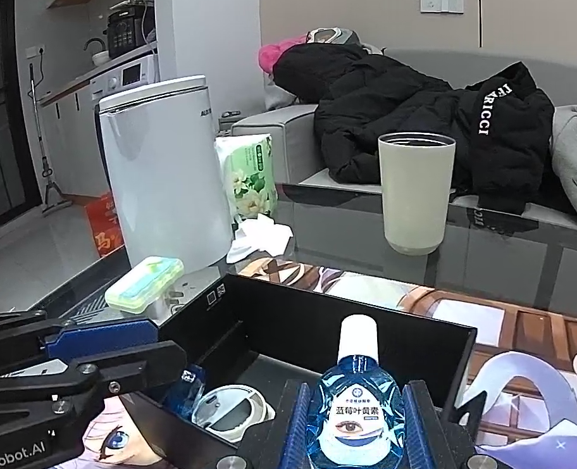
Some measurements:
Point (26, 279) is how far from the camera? 171.4 centimetres.
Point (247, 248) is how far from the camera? 47.0 centimetres.
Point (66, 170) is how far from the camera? 258.7 centimetres.
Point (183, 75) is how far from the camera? 147.0 centimetres.
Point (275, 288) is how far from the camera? 25.7 centimetres.
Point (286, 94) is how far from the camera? 140.8 centimetres.
